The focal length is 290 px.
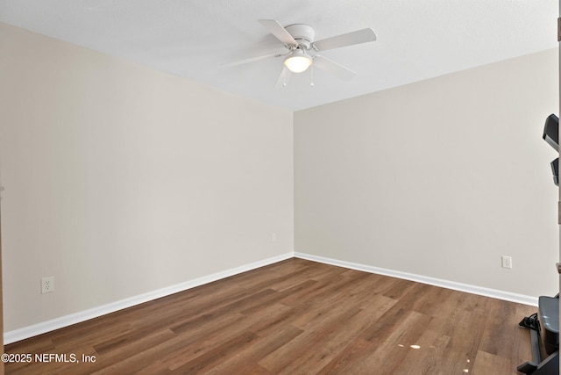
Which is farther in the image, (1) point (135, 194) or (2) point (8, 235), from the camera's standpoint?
(1) point (135, 194)

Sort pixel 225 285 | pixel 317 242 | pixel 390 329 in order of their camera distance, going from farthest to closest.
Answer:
pixel 317 242, pixel 225 285, pixel 390 329

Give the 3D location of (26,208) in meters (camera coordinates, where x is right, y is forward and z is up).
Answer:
(-1.96, 2.23, -0.16)

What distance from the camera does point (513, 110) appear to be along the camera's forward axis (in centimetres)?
280

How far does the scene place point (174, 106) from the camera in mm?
3162

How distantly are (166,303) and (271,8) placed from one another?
2.75m

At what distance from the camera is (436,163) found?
129 inches

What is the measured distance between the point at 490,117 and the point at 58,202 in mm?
4084

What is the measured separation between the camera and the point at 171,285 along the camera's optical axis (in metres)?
3.12

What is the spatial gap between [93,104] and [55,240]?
3.94 feet

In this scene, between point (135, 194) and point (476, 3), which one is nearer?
point (476, 3)

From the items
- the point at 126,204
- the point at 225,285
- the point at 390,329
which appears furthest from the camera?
the point at 225,285

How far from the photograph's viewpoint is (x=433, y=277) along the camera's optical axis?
3.30 m

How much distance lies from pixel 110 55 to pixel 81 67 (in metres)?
0.28

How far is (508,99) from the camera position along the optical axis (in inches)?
111

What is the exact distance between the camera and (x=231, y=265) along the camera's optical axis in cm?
374

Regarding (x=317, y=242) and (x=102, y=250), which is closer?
(x=102, y=250)

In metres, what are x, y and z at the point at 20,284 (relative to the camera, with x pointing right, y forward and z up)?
(-1.97, 2.19, -0.74)

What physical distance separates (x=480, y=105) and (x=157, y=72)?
11.1 feet

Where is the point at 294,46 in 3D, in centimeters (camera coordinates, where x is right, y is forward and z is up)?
(11, 215, 105)

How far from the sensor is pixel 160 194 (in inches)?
120

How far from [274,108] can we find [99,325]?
3362 millimetres

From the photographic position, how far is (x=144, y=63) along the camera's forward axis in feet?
9.36
